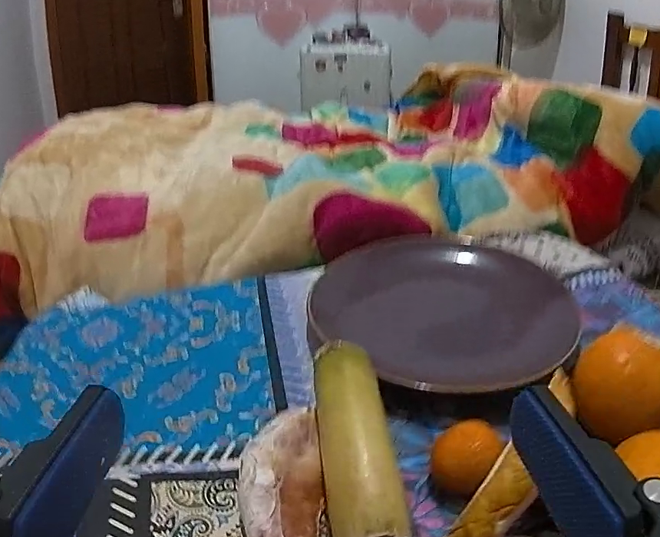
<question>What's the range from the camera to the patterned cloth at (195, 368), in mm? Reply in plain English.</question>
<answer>The camera sees the patterned cloth at (195, 368) at a depth of 300 mm.</answer>
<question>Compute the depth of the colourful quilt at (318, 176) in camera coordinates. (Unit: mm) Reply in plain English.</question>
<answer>From the viewpoint of this photo, the colourful quilt at (318, 176) is 605 mm away.</answer>
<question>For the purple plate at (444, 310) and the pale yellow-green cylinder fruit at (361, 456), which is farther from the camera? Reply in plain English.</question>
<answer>In this photo, of the purple plate at (444, 310) and the pale yellow-green cylinder fruit at (361, 456), the more distant one is the purple plate.</answer>
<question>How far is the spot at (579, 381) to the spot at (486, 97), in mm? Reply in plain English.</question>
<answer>The distance of the spot at (579, 381) from the spot at (486, 97) is about 838 mm.</answer>
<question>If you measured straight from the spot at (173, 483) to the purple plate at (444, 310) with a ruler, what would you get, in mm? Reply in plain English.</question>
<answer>Measured point to point, the spot at (173, 483) and the purple plate at (444, 310) are 223 mm apart.</answer>
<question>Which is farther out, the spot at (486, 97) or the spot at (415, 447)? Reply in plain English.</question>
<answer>Of the two, the spot at (486, 97) and the spot at (415, 447), the farther is the spot at (486, 97).</answer>
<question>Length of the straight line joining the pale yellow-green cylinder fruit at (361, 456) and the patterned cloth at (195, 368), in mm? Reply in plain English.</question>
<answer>The distance of the pale yellow-green cylinder fruit at (361, 456) from the patterned cloth at (195, 368) is about 149 mm.</answer>
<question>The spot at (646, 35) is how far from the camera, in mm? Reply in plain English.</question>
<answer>Relative to the camera, the spot at (646, 35) sits at a depth of 1238 mm.</answer>
